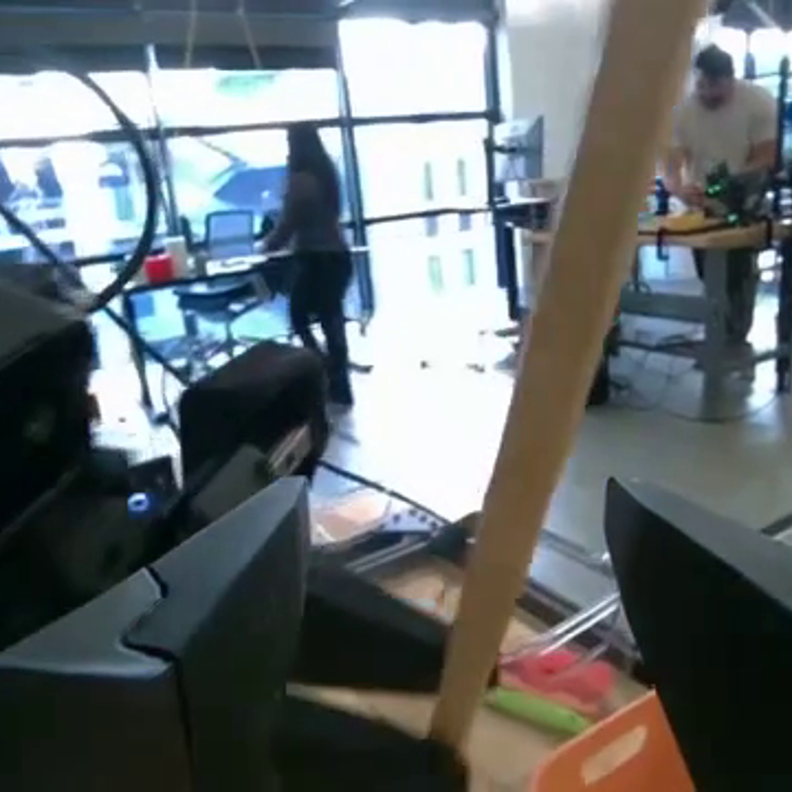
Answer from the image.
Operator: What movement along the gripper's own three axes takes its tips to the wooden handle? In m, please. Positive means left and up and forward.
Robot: [-0.013, 0.059, -0.019]
